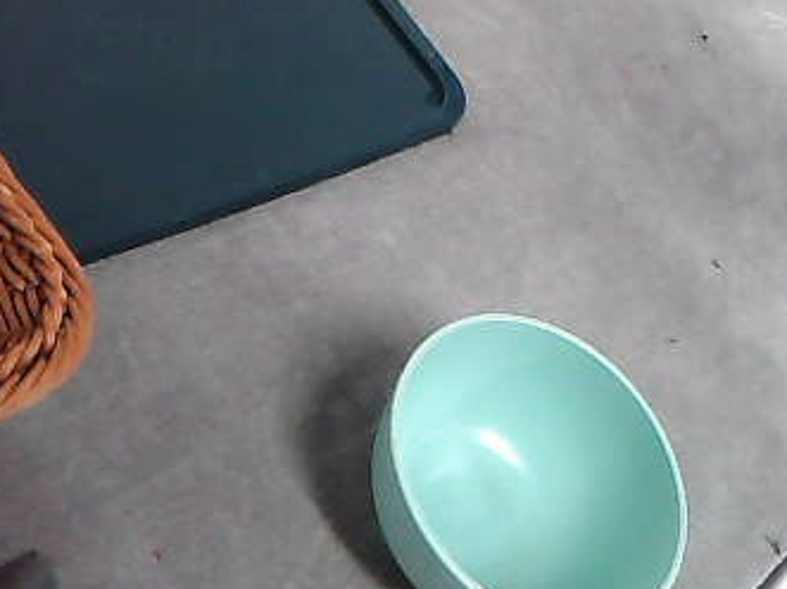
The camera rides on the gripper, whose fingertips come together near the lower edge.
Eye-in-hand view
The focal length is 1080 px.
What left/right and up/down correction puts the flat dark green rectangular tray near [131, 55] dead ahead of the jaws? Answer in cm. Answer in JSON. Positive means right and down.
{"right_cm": -13.6, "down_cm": -1.6}
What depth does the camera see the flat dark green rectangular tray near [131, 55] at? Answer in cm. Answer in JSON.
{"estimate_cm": 44.4}
